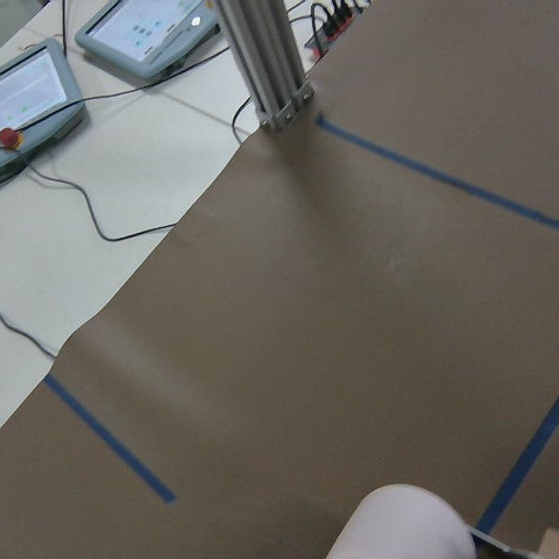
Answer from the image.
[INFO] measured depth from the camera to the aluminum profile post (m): 0.509
